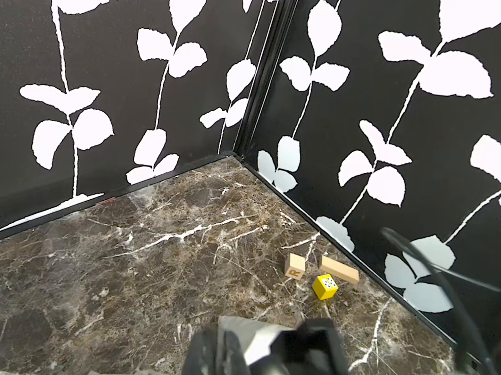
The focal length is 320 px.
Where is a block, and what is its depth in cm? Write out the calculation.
Position in the image: (334, 267)
Endpoints: (320, 263), (359, 277)
Size in the image = √((359 - 320)² + (277 - 263)²) = 41 px
True size ≈ 7.8 cm
Depth = focal length × true size / size in the image = 320 × 7.8 / 41 = 60.9 cm
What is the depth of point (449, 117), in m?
0.560
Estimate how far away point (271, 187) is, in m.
0.869
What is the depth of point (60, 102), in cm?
51.3
